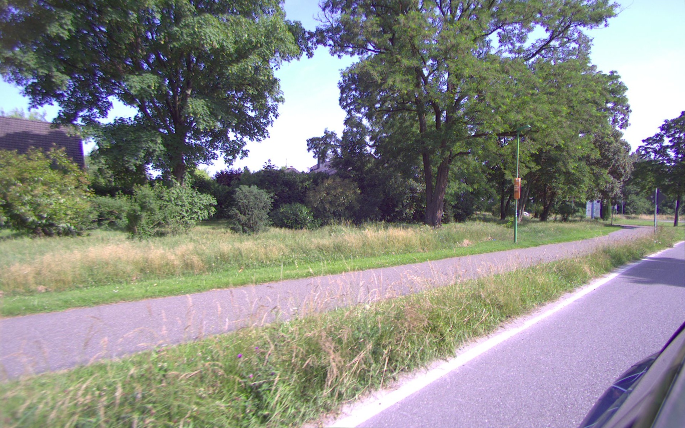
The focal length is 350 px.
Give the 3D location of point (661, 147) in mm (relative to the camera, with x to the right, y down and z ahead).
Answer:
(28839, -5350, 31571)

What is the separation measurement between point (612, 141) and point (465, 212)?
12273mm

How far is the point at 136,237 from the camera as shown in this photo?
472 inches

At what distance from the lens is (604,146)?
28466 mm

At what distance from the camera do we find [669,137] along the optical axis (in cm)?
3410

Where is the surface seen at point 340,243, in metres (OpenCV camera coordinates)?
(0.09, 0.94, 10.20)

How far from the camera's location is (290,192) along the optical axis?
2826 cm

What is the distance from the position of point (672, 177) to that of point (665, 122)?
5.04 metres

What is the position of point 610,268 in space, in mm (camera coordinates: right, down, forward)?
(6977, 1435, 9072)

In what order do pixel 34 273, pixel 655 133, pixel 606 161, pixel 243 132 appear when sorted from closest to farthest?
pixel 34 273 < pixel 243 132 < pixel 606 161 < pixel 655 133

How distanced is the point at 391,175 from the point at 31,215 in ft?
69.7

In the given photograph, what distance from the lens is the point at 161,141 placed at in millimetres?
16311

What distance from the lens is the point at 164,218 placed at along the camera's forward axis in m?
12.5

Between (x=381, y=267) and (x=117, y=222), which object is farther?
(x=117, y=222)

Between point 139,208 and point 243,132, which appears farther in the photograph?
point 243,132

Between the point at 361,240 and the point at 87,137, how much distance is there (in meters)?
12.6

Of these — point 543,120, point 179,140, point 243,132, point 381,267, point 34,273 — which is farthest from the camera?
point 243,132

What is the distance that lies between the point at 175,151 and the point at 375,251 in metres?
11.0

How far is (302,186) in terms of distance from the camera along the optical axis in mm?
28848

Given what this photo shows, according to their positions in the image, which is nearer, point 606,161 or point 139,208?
point 139,208

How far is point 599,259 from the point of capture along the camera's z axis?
886 centimetres

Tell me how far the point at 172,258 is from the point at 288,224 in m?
10.4

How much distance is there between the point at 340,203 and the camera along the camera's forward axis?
19496 millimetres
